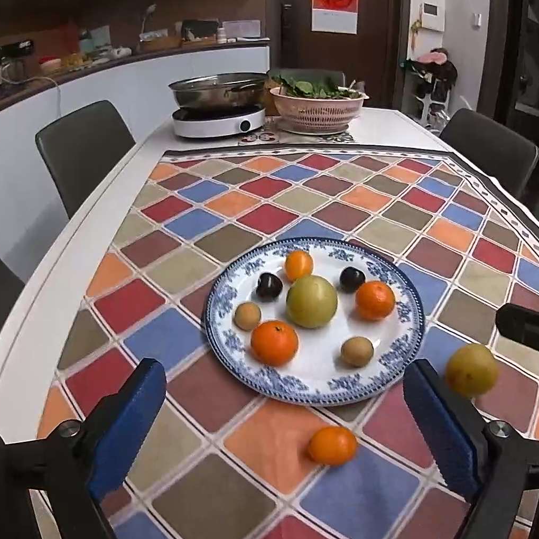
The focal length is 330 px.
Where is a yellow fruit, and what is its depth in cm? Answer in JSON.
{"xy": [471, 373], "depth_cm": 22.1}
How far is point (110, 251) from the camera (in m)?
0.41
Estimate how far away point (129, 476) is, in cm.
19.4
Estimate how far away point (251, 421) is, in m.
0.24
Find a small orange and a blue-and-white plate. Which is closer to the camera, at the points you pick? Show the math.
Small orange: pixel (333, 445), depth ≈ 20.0 cm
Blue-and-white plate: pixel (315, 378), depth ≈ 26.0 cm
Comparison: 20.0 < 26.0
Closer: small orange
